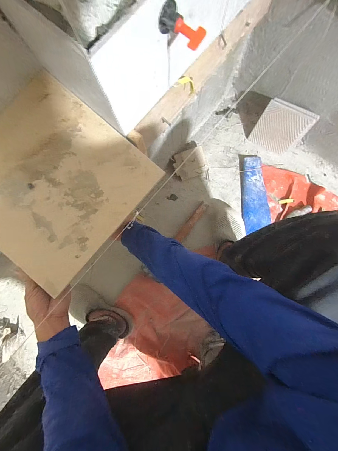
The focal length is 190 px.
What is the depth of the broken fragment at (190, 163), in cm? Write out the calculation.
Edges: (174, 168), (205, 159)
Physical size ≈ 12.1 cm
Apparent size = sqrt((205 - 174)^2 + (168 - 159)^2) = 32 px
Distance = focal length * physical size / apparent size = 190 * 12.1 / 32 = 71.8 cm
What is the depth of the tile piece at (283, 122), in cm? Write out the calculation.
Edges: (297, 105), (268, 151)
Physical size ≈ 18.2 cm
Apparent size = sqrt((297 - 268)^2 + (151 - 105)^2) = 54 px
Distance = focal length * physical size / apparent size = 190 * 18.2 / 54 = 64.0 cm
